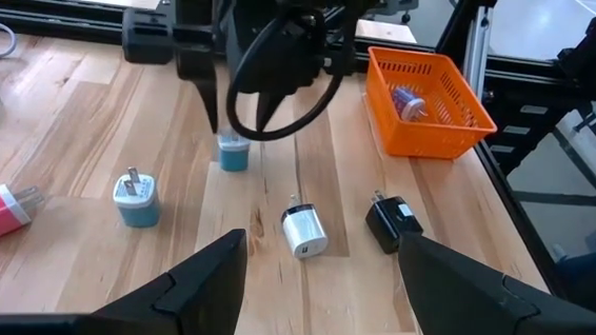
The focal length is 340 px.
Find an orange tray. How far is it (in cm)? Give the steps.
Position in the image: (439, 136)
Endpoints: (367, 100), (483, 107)
Size in pixels = sqrt((483 - 367)**2 + (107 - 100)**2) = 116 px
Physical size ~ 13.1 cm
Depth = focal length * physical size / size in pixels = 340 * 13.1 / 116 = 38.4 cm
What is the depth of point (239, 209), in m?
0.312
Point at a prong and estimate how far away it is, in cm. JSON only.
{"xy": [133, 170], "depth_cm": 26.0}
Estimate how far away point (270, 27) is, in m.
0.200
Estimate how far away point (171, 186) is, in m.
0.317
